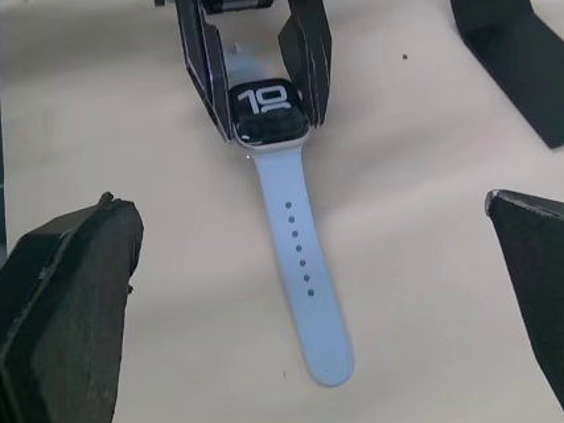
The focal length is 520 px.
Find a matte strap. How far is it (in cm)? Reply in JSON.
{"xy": [309, 287], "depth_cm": 22.8}
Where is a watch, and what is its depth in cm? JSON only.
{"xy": [268, 115], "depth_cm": 23.3}
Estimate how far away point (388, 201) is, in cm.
25.2
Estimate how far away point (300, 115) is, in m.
0.236
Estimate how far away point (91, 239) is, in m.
0.076
